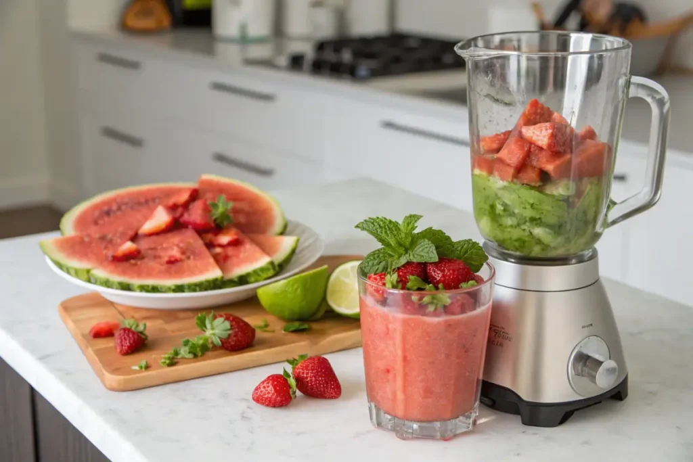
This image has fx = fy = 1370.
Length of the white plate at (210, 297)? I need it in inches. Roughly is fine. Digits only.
9
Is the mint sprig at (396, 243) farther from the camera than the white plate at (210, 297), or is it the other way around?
white plate
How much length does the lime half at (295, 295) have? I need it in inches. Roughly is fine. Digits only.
2
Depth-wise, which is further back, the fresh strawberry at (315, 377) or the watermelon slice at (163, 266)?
watermelon slice
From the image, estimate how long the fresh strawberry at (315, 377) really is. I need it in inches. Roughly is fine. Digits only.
2
